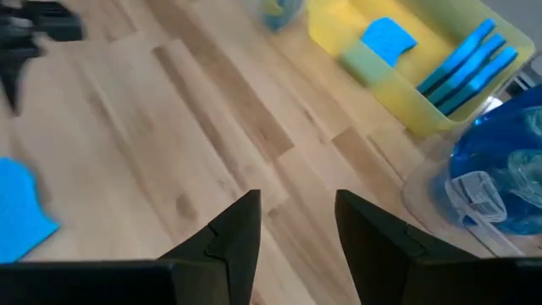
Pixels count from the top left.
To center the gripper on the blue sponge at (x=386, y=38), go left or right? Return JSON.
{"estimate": "right"}

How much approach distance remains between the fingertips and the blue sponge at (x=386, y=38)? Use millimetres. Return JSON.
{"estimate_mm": 338}

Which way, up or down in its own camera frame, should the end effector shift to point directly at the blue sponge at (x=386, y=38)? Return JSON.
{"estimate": "up"}

